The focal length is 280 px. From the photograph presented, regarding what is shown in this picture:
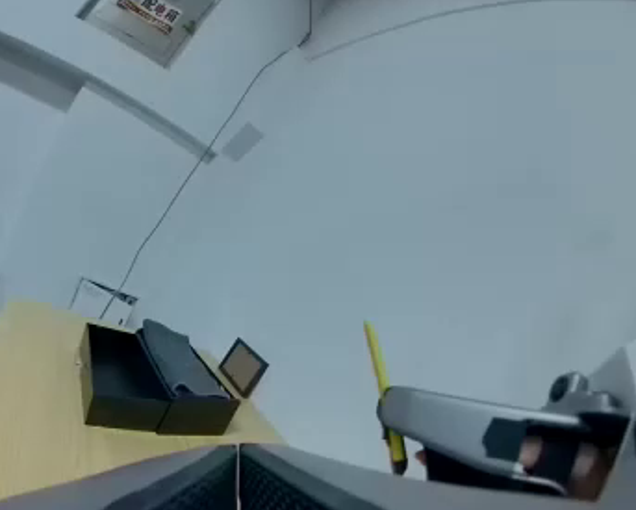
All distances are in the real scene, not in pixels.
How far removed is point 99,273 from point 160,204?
16.66 inches

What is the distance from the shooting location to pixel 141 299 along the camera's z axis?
112.5 centimetres

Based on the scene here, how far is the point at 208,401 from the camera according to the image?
0.39 meters

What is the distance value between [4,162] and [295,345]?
1363 millimetres

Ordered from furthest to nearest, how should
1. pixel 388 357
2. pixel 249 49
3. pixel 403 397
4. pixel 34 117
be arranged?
pixel 249 49 > pixel 34 117 > pixel 388 357 > pixel 403 397

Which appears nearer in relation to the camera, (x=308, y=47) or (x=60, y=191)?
(x=60, y=191)

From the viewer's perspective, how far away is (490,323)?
47.1 cm

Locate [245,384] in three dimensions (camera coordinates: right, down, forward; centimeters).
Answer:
(-17.7, 33.9, 66.2)

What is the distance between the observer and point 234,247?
0.99 m

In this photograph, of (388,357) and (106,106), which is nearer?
(388,357)

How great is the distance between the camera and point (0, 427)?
14.2 centimetres

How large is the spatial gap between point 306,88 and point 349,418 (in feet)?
4.15

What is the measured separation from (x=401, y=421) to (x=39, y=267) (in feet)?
4.42

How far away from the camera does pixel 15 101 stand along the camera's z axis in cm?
67.9

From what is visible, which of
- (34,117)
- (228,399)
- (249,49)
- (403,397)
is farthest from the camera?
(249,49)

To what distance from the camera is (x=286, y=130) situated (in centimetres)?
113.9

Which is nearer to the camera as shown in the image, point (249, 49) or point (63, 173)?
point (63, 173)

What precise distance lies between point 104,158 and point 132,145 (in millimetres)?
133

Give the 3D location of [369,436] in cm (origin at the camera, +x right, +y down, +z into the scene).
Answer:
(11.7, 33.7, 48.0)

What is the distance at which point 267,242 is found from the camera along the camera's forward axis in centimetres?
90.2

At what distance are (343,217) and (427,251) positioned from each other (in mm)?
247

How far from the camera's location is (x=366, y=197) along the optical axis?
2.482 feet

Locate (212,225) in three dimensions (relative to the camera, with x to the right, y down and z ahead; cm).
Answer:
(-44.7, -13.9, 115.6)
